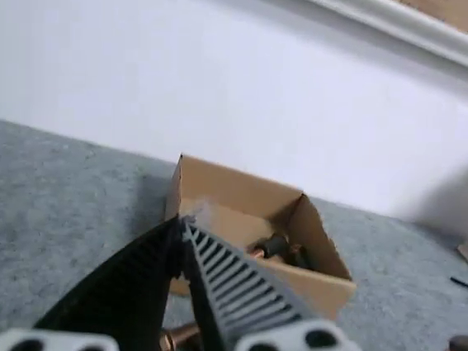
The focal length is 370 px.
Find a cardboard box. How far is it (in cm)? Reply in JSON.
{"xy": [250, 207], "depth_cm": 42.5}
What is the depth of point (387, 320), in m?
0.355
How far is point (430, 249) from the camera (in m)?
0.522
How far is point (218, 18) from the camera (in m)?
0.407
